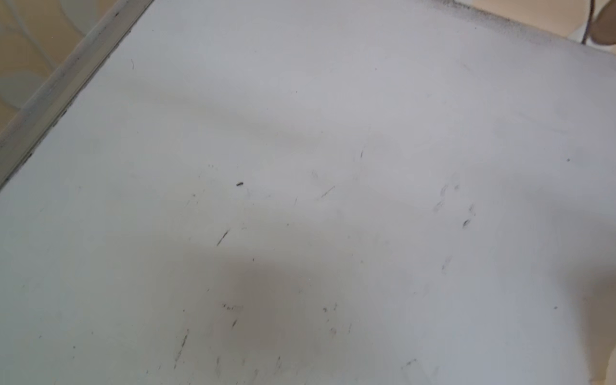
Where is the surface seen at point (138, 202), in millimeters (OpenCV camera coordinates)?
(-115, 8, 226)

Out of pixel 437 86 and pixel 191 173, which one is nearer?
pixel 191 173

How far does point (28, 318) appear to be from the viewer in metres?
0.18

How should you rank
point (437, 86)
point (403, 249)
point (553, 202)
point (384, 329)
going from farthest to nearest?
1. point (437, 86)
2. point (553, 202)
3. point (403, 249)
4. point (384, 329)

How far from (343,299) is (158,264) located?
4.73 inches

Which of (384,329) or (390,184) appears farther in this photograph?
(390,184)

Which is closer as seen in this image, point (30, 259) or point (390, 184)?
point (30, 259)

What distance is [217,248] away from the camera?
215 millimetres

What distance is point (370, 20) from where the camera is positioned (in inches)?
14.26

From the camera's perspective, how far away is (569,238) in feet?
0.81

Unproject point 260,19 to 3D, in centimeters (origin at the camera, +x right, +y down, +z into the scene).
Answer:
(-4.6, -15.9, 34.1)

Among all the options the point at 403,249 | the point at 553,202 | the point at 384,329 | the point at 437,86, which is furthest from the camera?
the point at 437,86

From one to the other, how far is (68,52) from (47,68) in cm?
2.8

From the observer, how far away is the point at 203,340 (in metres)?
0.18

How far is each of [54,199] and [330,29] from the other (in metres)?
0.28

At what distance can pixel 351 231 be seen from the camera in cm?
23.1

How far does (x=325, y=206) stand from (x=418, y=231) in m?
0.07

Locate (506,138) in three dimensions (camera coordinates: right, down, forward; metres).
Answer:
(0.185, -0.046, 0.296)

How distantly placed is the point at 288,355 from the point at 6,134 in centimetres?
30.1

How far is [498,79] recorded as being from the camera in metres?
0.34

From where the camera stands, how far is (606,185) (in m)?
0.28

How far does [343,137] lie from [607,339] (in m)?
0.24

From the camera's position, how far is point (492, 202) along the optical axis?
0.843 ft
